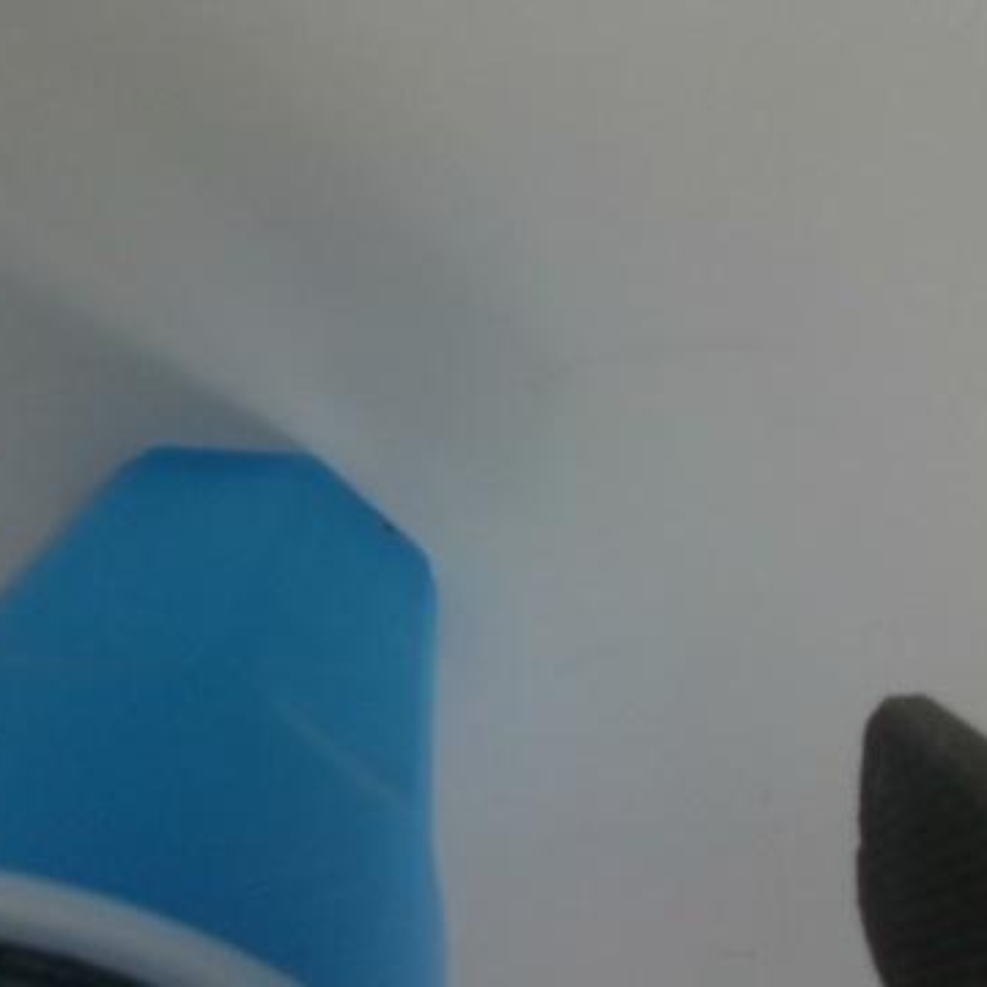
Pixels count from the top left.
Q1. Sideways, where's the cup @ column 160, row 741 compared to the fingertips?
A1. Close to 33 millimetres to the left.

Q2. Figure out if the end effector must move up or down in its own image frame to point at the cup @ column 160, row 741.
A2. Up, toward the cup @ column 160, row 741.

